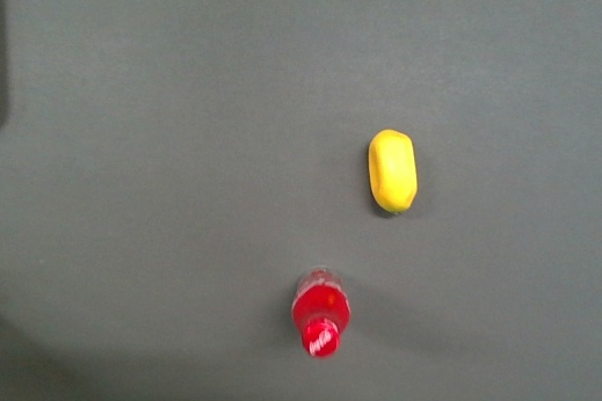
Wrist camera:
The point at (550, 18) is 0 cm above the table.
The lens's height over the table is 49 cm.
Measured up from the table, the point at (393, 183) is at 4 cm.
